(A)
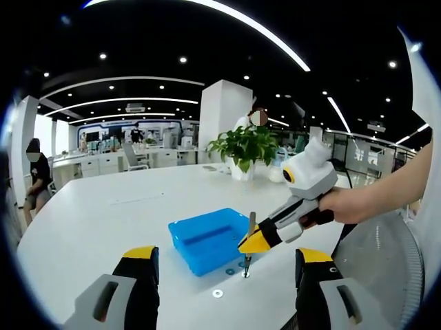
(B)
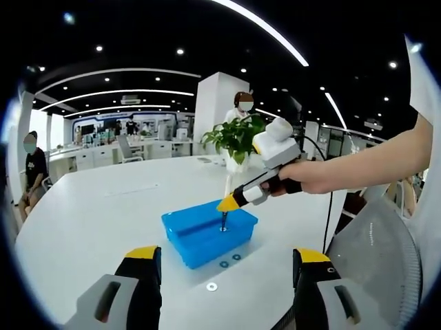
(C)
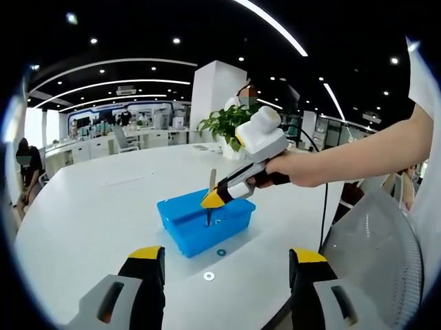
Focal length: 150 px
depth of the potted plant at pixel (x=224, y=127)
around 27.9 inches
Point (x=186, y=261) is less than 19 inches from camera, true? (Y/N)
Y
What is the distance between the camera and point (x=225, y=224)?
around 9.7 inches
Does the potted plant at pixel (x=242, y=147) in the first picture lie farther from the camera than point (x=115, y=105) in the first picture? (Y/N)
N
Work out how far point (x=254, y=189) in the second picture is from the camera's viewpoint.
around 9.2 inches
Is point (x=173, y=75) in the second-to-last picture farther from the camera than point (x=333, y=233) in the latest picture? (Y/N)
Y
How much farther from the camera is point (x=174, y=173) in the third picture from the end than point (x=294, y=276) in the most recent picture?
32.6 inches
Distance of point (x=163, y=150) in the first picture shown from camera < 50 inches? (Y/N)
N
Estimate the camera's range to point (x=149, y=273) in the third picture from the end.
around 2.5 inches
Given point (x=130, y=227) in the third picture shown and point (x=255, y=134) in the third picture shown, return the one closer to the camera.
point (x=255, y=134) in the third picture shown
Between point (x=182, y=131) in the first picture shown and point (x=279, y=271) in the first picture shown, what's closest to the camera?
point (x=279, y=271) in the first picture shown
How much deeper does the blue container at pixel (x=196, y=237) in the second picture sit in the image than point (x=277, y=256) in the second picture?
around 1.6 inches
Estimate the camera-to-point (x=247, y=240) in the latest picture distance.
around 10.5 inches
